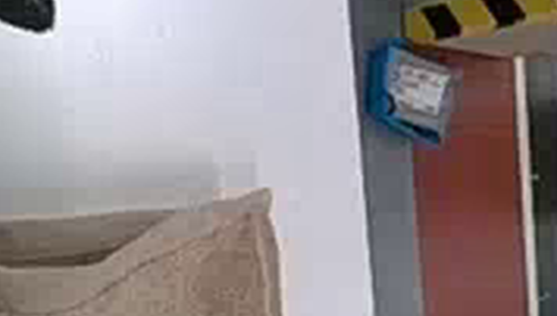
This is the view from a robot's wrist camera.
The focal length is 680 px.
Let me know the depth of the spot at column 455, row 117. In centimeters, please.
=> 227.8 centimeters from the camera.
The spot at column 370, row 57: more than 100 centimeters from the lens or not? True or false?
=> True
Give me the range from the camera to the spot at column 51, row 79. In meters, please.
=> Close to 0.272 meters.
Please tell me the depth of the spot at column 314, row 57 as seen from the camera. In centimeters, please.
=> 39.2 centimeters.
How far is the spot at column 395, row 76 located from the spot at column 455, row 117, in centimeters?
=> Roughly 53.6 centimeters in a straight line.
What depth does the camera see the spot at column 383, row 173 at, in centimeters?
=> It's about 191.0 centimeters away.
